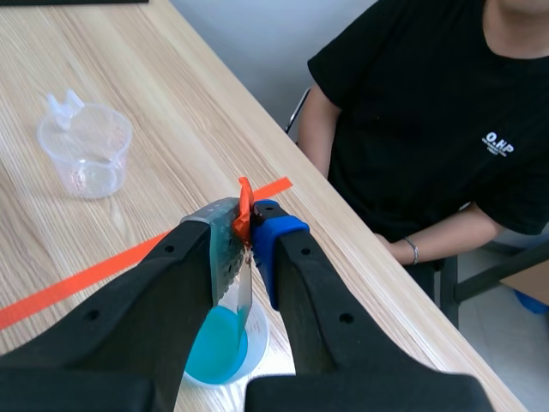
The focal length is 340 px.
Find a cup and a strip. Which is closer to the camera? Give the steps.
Cup: at (84, 137), depth ≈ 42.3 cm
Strip: at (60, 291), depth ≈ 35.6 cm
Compare the depths: 35.6 < 42.3
Closer to the camera: strip
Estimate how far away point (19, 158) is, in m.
0.420
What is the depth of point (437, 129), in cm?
59.5
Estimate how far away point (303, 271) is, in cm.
8.1
